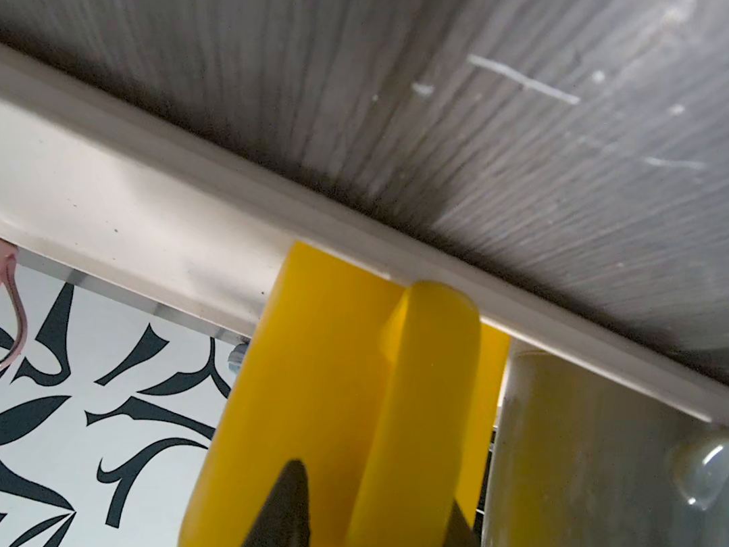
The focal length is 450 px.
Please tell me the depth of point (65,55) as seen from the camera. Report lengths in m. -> Close to 0.099 m.
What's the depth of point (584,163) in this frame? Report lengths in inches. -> Approximately 2.9 in.
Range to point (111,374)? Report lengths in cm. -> Depth: 74.6 cm.
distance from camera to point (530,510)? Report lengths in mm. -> Close to 153 mm.
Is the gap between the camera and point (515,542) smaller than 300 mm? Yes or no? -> Yes.
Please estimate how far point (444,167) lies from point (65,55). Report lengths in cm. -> About 8.6 cm, straight-line.
